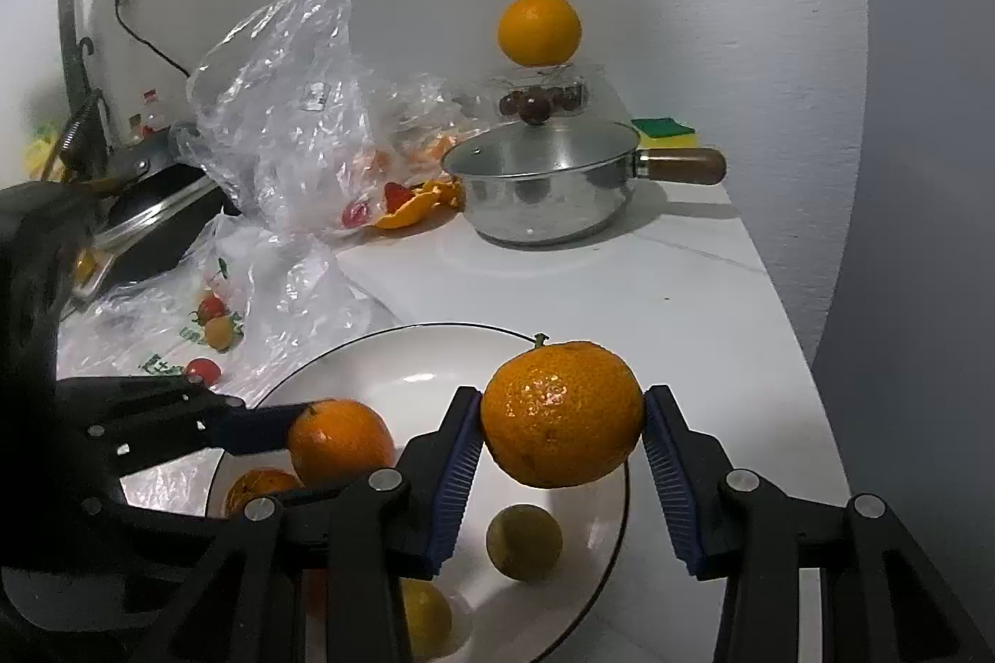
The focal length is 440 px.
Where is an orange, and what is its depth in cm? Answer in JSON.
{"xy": [562, 411], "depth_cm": 10.0}
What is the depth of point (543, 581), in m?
0.121
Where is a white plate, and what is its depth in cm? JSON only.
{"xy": [408, 372], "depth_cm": 20.9}
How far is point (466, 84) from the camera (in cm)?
57.1
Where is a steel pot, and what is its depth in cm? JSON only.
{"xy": [551, 182], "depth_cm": 29.8}
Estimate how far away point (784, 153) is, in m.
0.567
